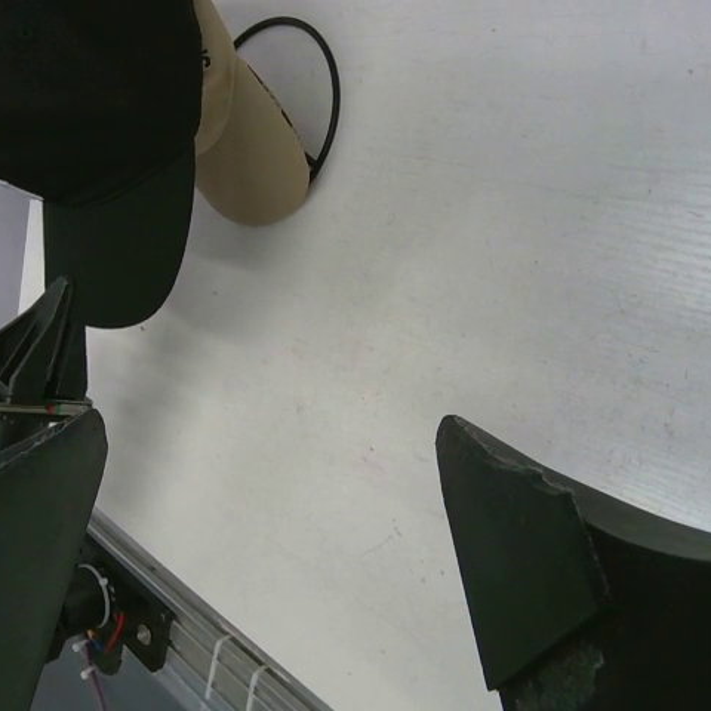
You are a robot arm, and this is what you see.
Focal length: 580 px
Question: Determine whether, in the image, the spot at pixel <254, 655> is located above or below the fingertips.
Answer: below

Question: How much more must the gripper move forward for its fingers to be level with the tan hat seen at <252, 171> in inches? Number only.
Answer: 9.9

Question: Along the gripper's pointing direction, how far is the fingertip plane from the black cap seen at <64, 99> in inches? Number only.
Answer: 7.2

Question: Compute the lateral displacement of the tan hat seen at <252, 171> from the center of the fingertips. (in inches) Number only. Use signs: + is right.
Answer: -0.9

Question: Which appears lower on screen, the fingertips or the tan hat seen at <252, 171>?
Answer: the fingertips

